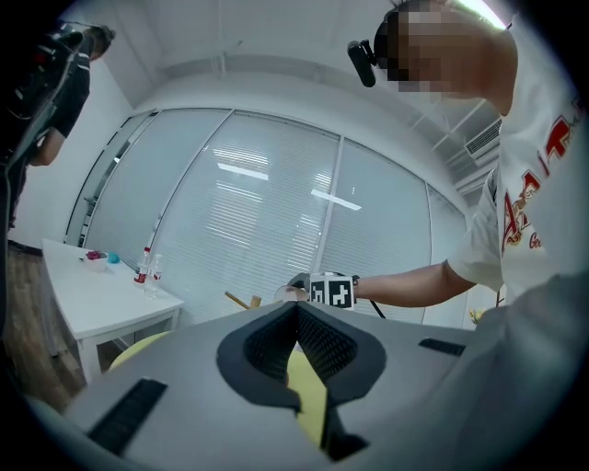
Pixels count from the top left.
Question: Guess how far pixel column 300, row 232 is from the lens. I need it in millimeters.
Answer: Looks like 869 millimeters.

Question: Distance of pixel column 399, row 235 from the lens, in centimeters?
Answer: Its depth is about 95.9 centimeters.

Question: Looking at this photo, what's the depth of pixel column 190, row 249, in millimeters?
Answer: I'd estimate 752 millimeters.

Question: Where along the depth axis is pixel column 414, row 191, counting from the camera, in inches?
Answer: Maybe 43.2 inches.

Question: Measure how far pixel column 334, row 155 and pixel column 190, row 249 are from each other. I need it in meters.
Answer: My estimate is 1.289 meters.

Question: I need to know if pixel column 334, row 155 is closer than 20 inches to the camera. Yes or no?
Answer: no

